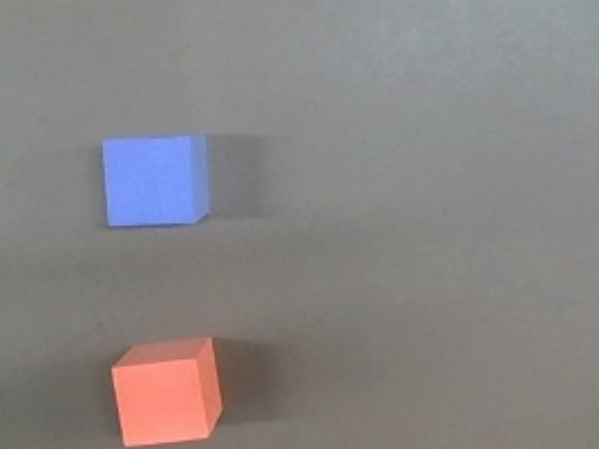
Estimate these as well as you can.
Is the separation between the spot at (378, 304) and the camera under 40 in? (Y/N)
Y

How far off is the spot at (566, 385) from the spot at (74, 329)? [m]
0.389 m

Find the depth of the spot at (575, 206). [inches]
25.3 in

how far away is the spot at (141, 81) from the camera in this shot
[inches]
25.9 in

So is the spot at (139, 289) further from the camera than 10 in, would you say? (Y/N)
Y

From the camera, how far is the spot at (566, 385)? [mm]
664 mm

